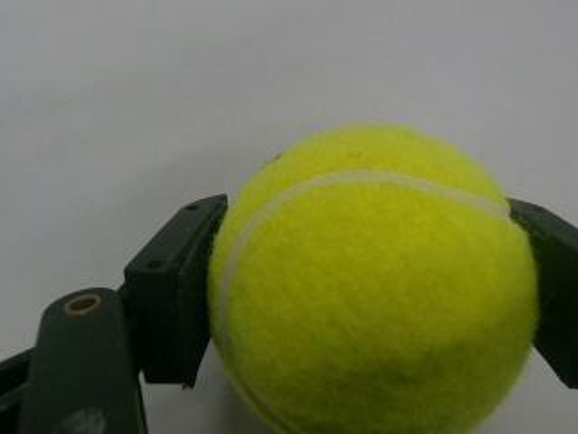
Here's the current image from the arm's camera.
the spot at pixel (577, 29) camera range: 17.1 cm
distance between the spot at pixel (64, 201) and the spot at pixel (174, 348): 8.3 cm
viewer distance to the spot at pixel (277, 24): 15.9 cm
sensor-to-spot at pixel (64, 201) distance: 13.0 cm
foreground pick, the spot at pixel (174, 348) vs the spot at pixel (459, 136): The spot at pixel (174, 348)
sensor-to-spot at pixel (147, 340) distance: 7.2 cm
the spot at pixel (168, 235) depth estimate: 8.3 cm
